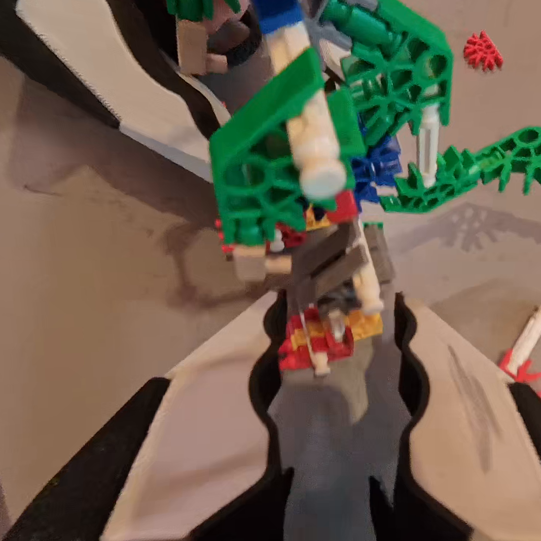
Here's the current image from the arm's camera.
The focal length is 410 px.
### Can you tell how far point (44, 276) is from the camera? Answer in metres.
That's 0.215 m.

### Estimate depth: point (311, 374). Answer in metres.
About 0.165 m from the camera.

### How much farther from the camera is point (84, 302) than point (241, 234)? Answer in metres.
It's 0.114 m deeper.

### From this vantage point, how far off is point (75, 505)? Answer in metres.
0.068 m.

### Tell me how far into the scene point (236, 483) sits, measured from the camera. Answer in metres.
The depth is 0.067 m.

### Distance of point (153, 266) from the lens? Answer in metres.
Depth: 0.205 m.

